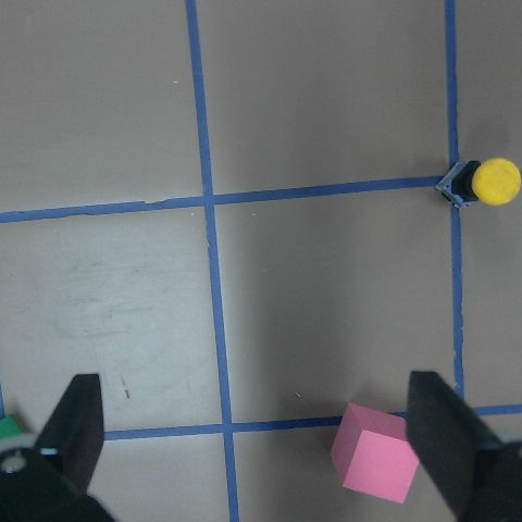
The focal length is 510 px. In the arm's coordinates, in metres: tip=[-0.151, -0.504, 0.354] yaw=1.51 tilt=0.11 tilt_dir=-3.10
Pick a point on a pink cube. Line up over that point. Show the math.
Pink cube: at (375, 452)
Where the gripper would land: (241, 262)
Gap right in the image ≈ 0.121 m
Gap up in the image ≈ -0.173 m
Image right, in the arm's axes = (cos(yaw), sin(yaw)) = (cos(1.51), sin(1.51)) = (0.061, 0.998)
Image up, in the arm's axes = (-sin(yaw), cos(yaw)) = (-0.998, 0.061)
Move = gap right × image right + gap up × image up = 0.121 × (0.061, 0.998) + (-0.173) × (-0.998, 0.061) = (0.180, 0.110) m
New position = tip + move = (-0.151, -0.504) + (0.180, 0.110) = (0.029, -0.394) m
Distance to move = √(0.180² + 0.110²) = 0.211 m
Lined up before the move (within 0.02 m)? 0.211 ≥ 0.02, so no
